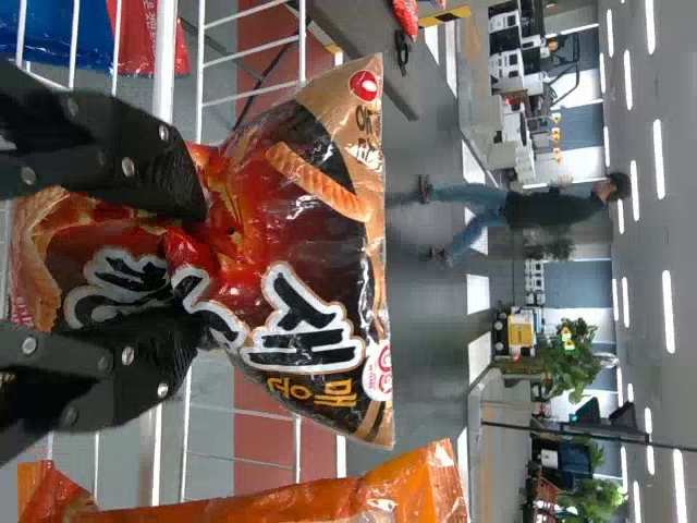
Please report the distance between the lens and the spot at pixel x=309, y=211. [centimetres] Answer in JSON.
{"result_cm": 13.8}
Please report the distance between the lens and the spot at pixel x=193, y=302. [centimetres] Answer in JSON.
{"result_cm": 13.8}
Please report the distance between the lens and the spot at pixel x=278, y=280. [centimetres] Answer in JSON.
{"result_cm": 13.7}
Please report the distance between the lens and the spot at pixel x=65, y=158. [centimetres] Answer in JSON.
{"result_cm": 10.6}
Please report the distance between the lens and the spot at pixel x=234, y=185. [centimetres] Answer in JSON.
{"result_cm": 14.7}
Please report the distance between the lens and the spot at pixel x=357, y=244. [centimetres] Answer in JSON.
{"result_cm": 14.0}
